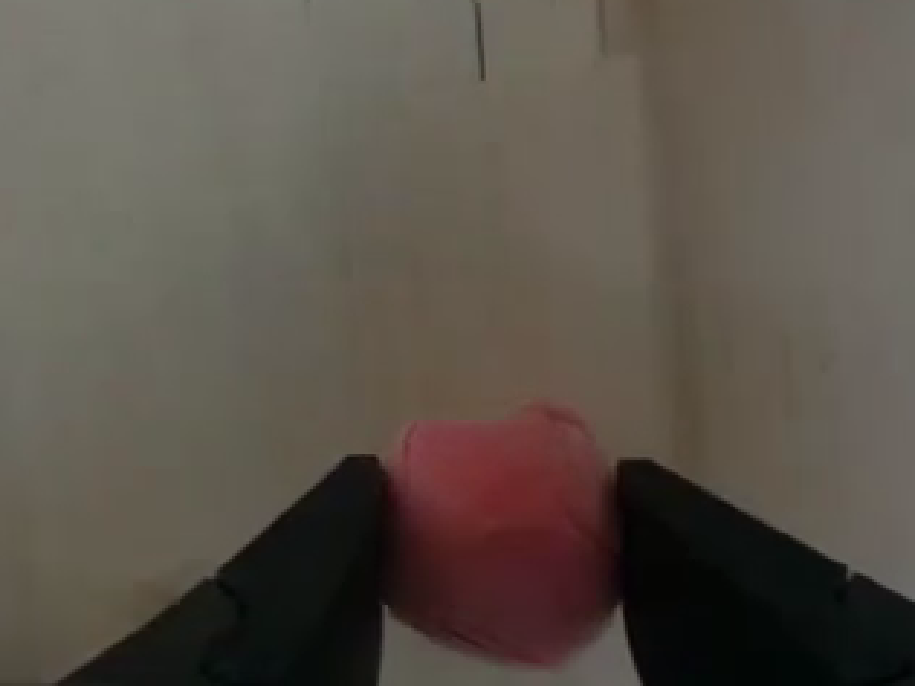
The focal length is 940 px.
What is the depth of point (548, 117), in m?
0.125
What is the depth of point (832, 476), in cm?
13.1
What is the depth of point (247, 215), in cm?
12.6
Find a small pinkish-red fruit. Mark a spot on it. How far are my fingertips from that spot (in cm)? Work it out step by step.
Where the fingertips would meet: pixel (504, 511), depth ≈ 11.0 cm
Small pinkish-red fruit: pixel (496, 536), depth ≈ 9.1 cm
Forward = object depth - fingertip depth = 9.1 - 11.0 = -1.9 cm
Right of the fingertips ≈ -0.2 cm
Down from the fingertips ≈ -0.1 cm
Straight-line distance = √(forward² + right² + down²) = √((-1.9)² + (-0.2)² + (-0.1)²) = 1.9 cm
